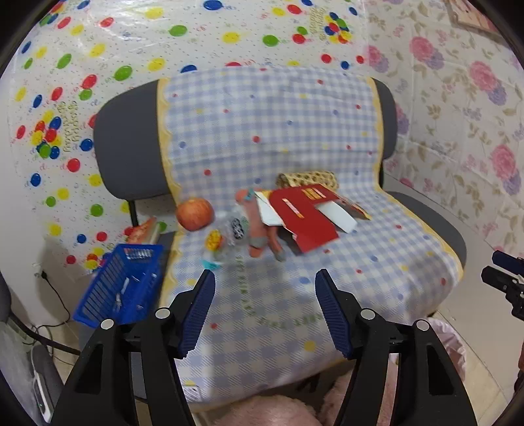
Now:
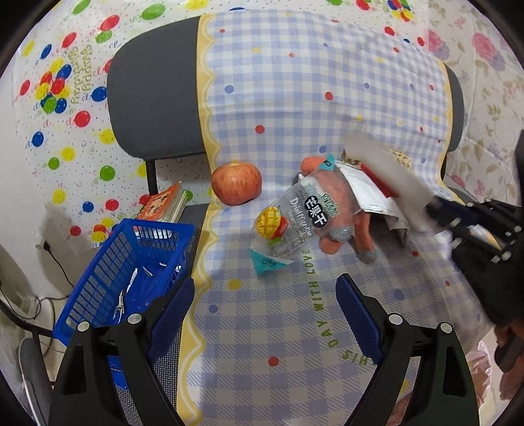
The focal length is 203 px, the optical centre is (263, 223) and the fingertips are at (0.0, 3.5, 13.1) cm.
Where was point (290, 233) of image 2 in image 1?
[224, 245]
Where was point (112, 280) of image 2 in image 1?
[112, 285]
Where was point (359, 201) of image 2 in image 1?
[262, 219]
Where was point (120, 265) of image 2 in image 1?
[116, 275]
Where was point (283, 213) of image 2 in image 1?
[221, 232]
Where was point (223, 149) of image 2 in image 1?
[183, 189]
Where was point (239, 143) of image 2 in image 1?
[194, 184]
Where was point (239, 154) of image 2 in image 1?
[195, 192]
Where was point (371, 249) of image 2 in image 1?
[280, 251]
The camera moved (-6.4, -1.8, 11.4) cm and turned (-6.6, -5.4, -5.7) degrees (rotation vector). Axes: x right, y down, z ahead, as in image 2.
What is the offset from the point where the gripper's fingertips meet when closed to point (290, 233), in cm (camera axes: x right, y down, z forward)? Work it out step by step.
In image 1: (224, 245)
Lens distortion: small
Corrected for the turn = (224, 245) rotated by (6.6, 5.4, 5.7) degrees = (243, 218)
Shift in x = 243 - 290 = -47 px
Pixels from centre = 243 - 263 = -20 px
Depth = (focal length × move right - pixels from centre × move ahead) / shift = (203 × (-6.4) - (-20) × 11.4) / (-47) = (-1299.2 - (-228)) / (-47) = -1071.2 / (-47) = 22.8 cm
Right of the camera = (x - centre x) × depth / focal length = (290 - 263) × 22.8 / 203 = 3.0 cm
Down from the camera = (y - centre y) × depth / focal length = (233 - 223) × 22.8 / 203 = 1.1 cm
Offset = (right, down, depth) - fingertips = (3.0, 1.1, 22.8) - (0.0, 3.5, 13.1) = (3.0, -2.4, 9.7) cm
Would closing now pinch that exact spot? no
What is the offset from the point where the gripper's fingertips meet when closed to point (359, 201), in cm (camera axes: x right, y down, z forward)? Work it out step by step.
In image 1: (262, 219)
Lens distortion: too large to triangulate
Estimated depth ≈ 18.1 cm
Right of the camera ≈ 9.3 cm
Down from the camera ≈ -2.1 cm
Offset = (right, down, depth) - fingertips = (9.3, -2.1, 18.1) - (0.0, 3.5, 13.1) = (9.3, -5.6, 5.0) cm
Would closing now pinch that exact spot? no
